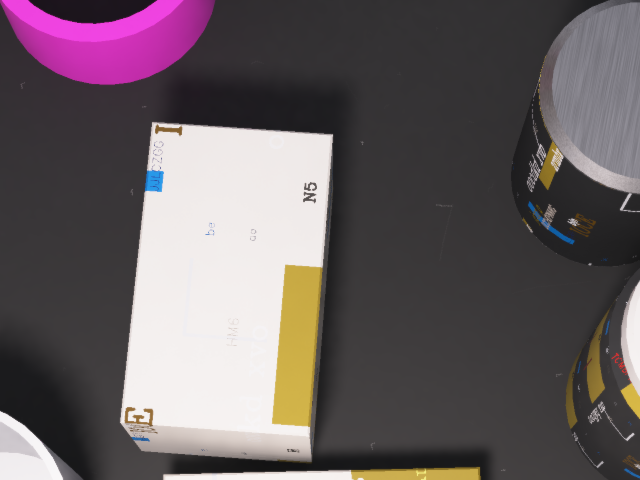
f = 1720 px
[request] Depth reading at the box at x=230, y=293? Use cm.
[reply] ~62 cm.
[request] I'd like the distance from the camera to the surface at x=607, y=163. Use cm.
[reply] ~59 cm.
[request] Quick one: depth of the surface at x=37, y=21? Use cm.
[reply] ~68 cm.
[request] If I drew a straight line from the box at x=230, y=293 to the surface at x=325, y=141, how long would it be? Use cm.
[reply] ~7 cm.
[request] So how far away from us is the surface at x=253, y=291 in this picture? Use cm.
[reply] ~62 cm.
